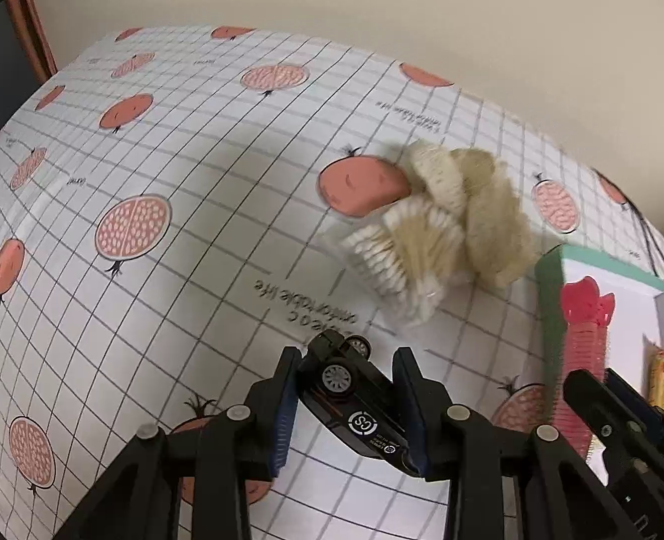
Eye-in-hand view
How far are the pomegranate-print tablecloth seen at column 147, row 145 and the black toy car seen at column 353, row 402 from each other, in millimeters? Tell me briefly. Roughly 291 millimeters in a straight line.
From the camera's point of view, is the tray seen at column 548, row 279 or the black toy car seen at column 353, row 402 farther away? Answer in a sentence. The tray is further away.
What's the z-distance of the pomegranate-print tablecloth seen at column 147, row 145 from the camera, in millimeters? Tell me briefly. Roughly 241 millimeters.
